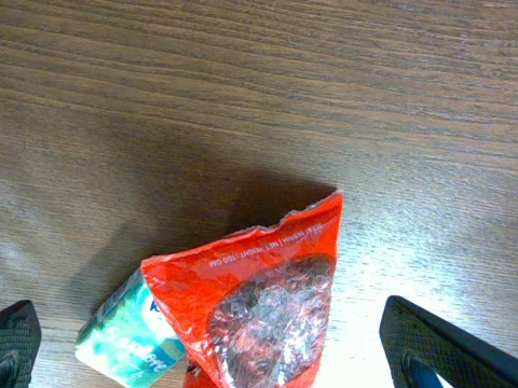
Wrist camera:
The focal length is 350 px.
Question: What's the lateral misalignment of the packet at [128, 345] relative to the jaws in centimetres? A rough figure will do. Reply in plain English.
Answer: Close to 5 cm to the left.

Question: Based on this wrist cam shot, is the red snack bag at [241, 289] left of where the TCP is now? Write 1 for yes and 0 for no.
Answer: 0

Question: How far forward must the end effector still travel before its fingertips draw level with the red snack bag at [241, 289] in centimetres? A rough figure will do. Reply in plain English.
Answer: Approx. 5 cm.

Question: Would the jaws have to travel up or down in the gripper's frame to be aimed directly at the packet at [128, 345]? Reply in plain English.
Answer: It's down in the gripper's frame.

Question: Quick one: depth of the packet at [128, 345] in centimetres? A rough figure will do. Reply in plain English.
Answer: Depth: 20 cm.

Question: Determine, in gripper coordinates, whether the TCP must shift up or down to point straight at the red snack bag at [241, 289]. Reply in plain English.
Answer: Move down.

